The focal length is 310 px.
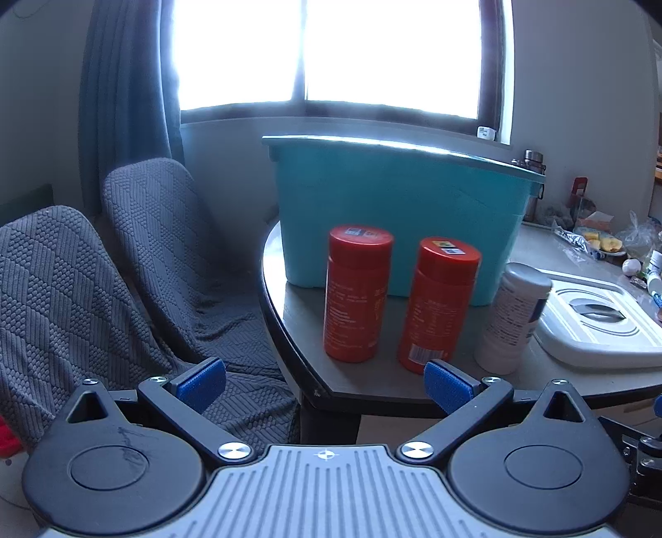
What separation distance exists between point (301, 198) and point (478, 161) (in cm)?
18.4

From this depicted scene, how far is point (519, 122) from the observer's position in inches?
31.10

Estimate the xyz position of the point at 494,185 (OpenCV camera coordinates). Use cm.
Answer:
(16.8, -10.4, 27.3)

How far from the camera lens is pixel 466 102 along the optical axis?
3.086 feet

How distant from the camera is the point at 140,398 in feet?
0.263

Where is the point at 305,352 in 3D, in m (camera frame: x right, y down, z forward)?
(-0.021, 0.058, 0.272)

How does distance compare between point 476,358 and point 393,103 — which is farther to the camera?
point 393,103

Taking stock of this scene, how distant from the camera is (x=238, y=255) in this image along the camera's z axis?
109.4 centimetres

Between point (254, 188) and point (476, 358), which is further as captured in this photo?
point (254, 188)

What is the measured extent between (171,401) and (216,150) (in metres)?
1.063

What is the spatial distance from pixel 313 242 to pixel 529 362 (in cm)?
26.5

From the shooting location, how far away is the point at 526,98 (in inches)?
29.31

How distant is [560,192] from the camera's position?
85.3 centimetres

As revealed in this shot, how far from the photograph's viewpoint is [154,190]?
70.4cm

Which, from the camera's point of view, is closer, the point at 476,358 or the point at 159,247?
the point at 476,358

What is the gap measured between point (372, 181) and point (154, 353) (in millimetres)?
577

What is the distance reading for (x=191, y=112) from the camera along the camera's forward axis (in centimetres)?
97.4

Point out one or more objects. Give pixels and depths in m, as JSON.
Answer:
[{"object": "teal storage bin", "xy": [406, 215], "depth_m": 0.306}, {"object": "white bottle", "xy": [515, 316], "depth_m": 0.224}]
